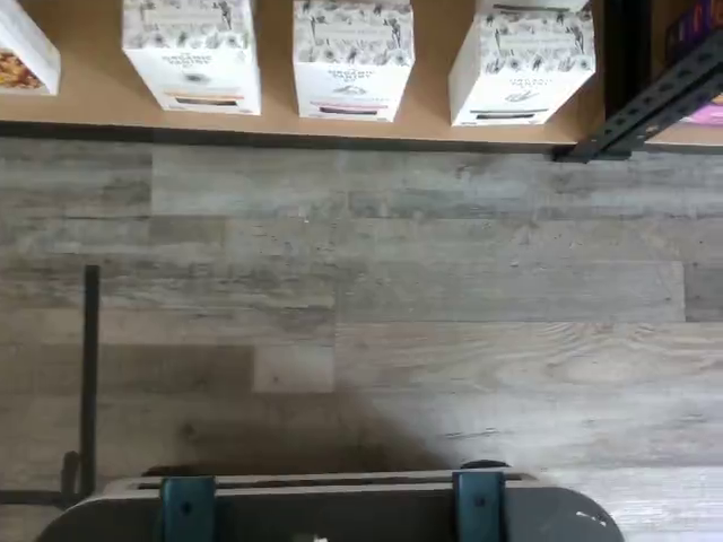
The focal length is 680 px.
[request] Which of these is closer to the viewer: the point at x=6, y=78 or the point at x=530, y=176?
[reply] point at x=6, y=78
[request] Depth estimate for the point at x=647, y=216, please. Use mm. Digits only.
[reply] 958
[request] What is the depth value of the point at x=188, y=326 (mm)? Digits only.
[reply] 902
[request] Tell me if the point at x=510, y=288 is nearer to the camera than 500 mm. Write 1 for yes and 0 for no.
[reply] 0
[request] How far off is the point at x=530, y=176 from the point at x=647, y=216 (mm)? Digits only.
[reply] 174
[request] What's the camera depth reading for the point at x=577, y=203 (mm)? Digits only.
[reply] 953
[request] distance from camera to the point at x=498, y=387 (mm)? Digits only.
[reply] 921
